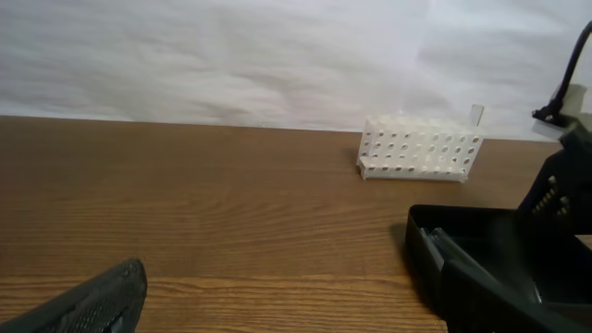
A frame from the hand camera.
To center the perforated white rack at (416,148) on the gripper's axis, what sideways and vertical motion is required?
Right 0.175 m and down 0.109 m.

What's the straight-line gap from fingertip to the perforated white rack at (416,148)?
0.425 m.

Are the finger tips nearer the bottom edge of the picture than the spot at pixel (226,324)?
No.

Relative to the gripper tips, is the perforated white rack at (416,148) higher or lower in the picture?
Higher.

